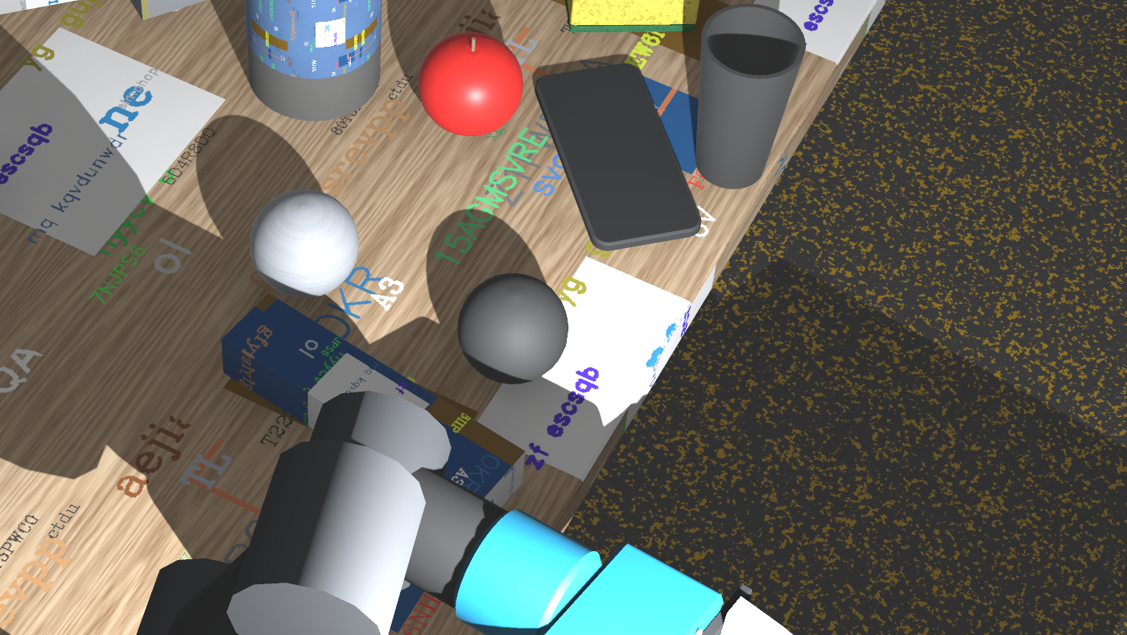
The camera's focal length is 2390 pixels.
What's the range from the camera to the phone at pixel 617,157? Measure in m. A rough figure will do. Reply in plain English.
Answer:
The range from the camera to the phone at pixel 617,157 is 1.6 meters.
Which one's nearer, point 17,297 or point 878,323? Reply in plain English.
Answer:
Between point 17,297 and point 878,323, the one closer to the camera is point 17,297.
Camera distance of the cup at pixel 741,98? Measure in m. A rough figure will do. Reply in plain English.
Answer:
In camera coordinates, the cup at pixel 741,98 has a depth of 1.5 meters.
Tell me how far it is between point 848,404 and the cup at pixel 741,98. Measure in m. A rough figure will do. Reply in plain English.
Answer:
In the real scene, point 848,404 and the cup at pixel 741,98 are separated by 0.9 meters, point to point.
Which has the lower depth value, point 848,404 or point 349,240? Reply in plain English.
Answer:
Of point 349,240 and point 848,404, the one nearer the lens is point 349,240.
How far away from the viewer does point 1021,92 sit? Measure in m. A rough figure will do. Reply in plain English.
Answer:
Point 1021,92 has a depth from the camera of 2.6 meters.
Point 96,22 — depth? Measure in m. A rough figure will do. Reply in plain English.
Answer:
The picture puts point 96,22 at a depth of 1.6 meters.
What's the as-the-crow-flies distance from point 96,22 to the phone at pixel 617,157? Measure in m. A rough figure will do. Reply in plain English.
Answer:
The vector from point 96,22 to the phone at pixel 617,157 has a length of 0.4 meters.
